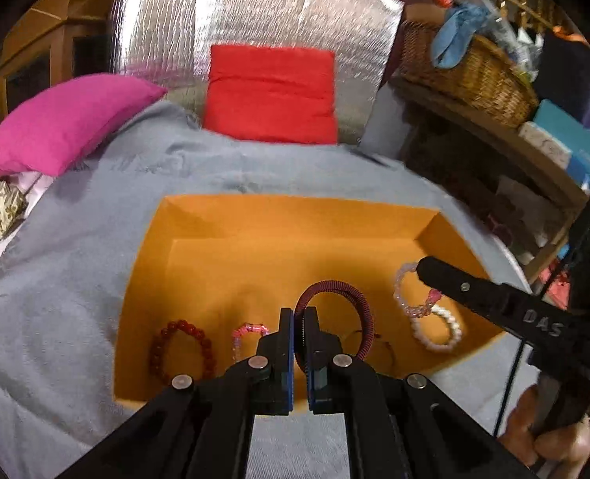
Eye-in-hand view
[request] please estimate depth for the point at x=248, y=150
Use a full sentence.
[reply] The camera is separated from the point at x=248, y=150 by 487 millimeters.
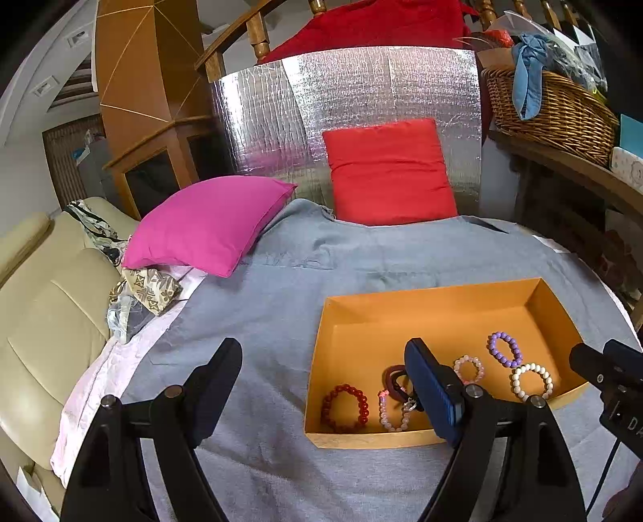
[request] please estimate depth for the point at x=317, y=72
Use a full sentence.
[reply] The camera is separated from the point at x=317, y=72 by 644 millimeters.
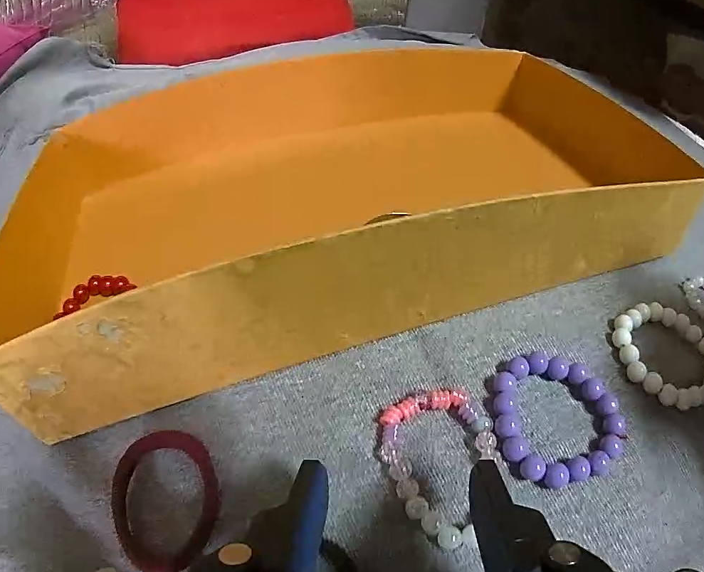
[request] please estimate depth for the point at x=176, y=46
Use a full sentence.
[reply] The camera is separated from the point at x=176, y=46 by 572 millimeters.
